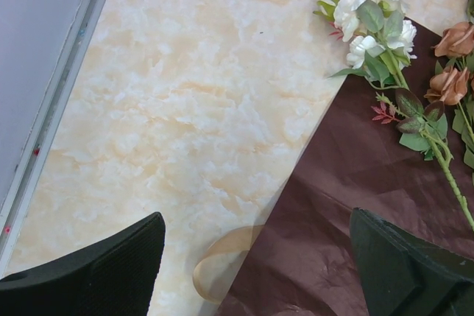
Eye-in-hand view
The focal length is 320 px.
If the hand keeps moving straight where it points, how far until the fingertips are level with the tan ribbon located at (221, 258)? In inches, please.
2.7
How far away from the viewer does the maroon crinkled paper sheet located at (355, 169) sit? In inches, please.
14.4
Should the hand be moved left or right to match up with the maroon crinkled paper sheet located at (355, 169)?
right
Which way must you shift to be aligned with the tan ribbon located at (221, 258): left or right?
left
